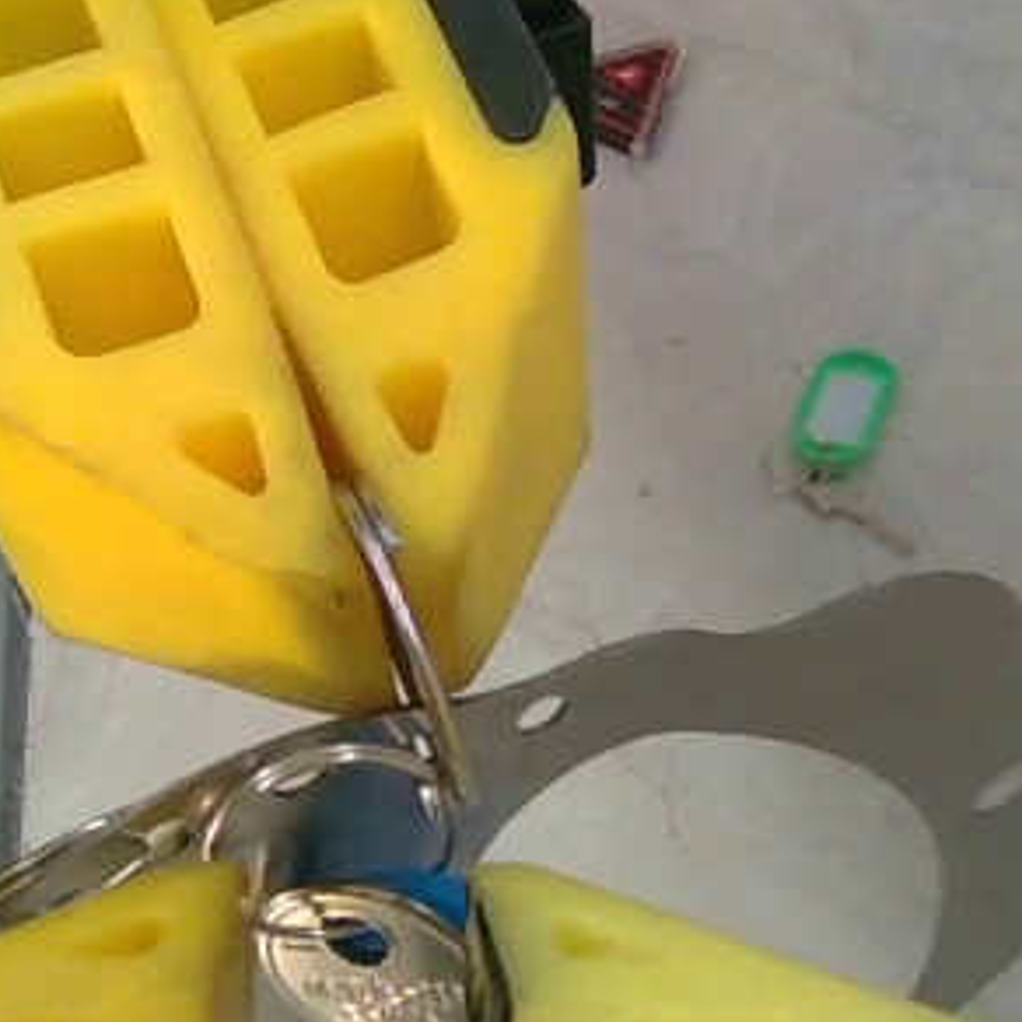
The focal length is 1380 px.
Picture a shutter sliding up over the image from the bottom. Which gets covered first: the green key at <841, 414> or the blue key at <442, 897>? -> the blue key
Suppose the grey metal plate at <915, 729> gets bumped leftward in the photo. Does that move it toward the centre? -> yes
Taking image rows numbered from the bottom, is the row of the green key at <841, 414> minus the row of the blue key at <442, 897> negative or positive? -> positive
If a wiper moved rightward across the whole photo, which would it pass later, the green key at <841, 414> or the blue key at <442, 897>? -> the green key
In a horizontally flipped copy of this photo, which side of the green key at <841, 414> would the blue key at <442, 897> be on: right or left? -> right
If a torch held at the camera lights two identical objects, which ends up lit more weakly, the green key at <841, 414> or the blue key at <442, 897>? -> the green key
